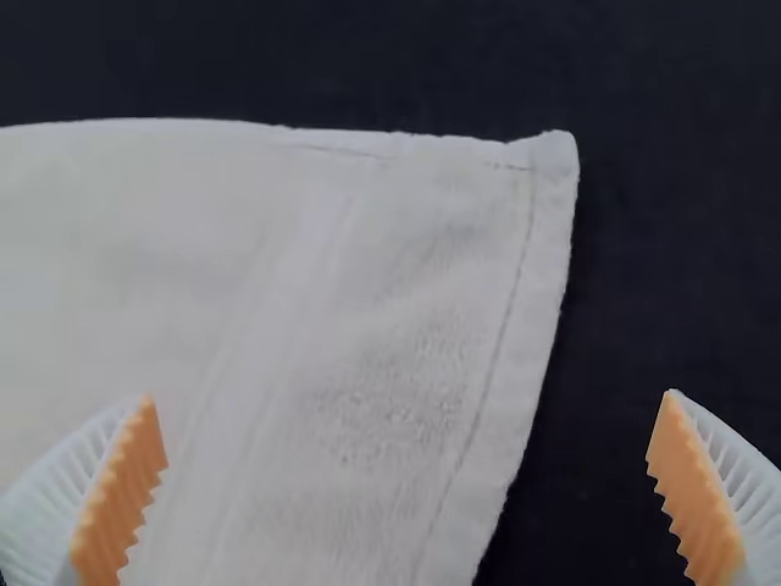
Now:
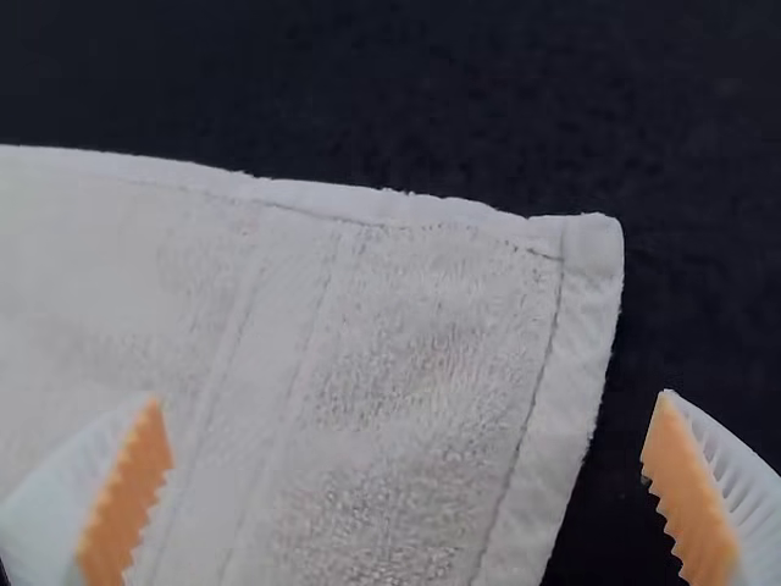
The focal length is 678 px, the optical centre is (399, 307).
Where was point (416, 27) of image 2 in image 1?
[415, 15]
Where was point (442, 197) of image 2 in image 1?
[439, 135]
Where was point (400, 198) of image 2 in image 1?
[407, 139]
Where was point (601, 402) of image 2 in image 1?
[568, 273]
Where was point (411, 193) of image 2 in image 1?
[415, 134]
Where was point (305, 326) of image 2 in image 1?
[336, 236]
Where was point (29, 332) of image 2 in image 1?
[98, 269]
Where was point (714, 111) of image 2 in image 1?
[654, 61]
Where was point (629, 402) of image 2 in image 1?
[591, 273]
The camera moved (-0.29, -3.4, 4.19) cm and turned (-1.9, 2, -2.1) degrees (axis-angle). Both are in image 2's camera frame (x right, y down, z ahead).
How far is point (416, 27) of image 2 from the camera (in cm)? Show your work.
Same point in image 1: (415, 15)
Lens distortion: too large to triangulate
Depth ≈ 19.3 cm
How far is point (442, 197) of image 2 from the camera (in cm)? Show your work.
Same point in image 1: (439, 135)
Lens distortion: small
Without the rotation = (439, 135) rotated by (1.9, -2, 2.1) degrees = (422, 112)
Parallax in y = 112 − 197 = -85 px
Pixels from centre = 112 − 307 = -195 px
Depth = (focal length × move down − pixels from centre × move ahead) ÷ parallax = (678 × (-3.4) − (-195) × 4.19) ÷ (-85) = (-2305.2 − (-817.05)) ÷ (-85) = -1488.15 ÷ (-85) = 17.5 cm
